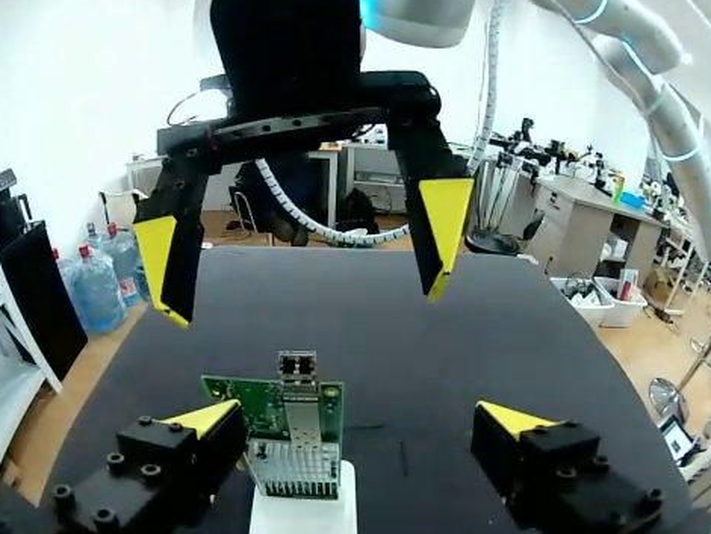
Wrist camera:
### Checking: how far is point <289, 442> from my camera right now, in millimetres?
146mm

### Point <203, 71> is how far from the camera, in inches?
90.5in

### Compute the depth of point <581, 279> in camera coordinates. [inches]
65.1in

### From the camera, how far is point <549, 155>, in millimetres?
1675mm

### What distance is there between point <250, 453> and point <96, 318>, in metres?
1.759m

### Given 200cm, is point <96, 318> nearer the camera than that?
yes

